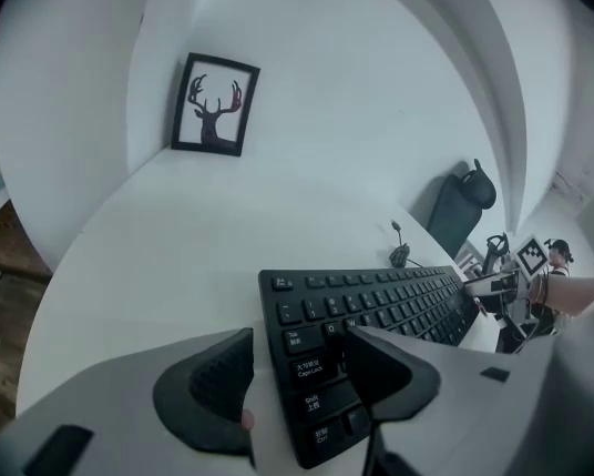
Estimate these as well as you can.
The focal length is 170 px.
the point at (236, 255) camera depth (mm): 148
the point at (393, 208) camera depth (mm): 548
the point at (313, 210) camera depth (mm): 277
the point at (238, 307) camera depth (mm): 113
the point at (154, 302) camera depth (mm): 92
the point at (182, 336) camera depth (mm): 85
